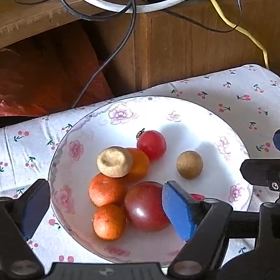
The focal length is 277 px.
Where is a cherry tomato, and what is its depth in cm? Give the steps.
Pixel: (151, 144)
Endpoints: (141, 133), (163, 155)
Apparent span = sqrt((163 - 141)^2 + (155 - 133)^2) = 31 px
Actual span ≈ 3.0 cm
Depth = focal length * actual span / apparent span = 277 * 3.0 / 31 = 26.8 cm
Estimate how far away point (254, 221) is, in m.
0.08
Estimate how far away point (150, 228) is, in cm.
19.9
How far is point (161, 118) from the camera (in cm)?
29.3
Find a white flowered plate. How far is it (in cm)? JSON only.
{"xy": [211, 119], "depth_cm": 26.6}
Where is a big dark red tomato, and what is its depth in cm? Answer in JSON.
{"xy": [146, 210], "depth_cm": 19.8}
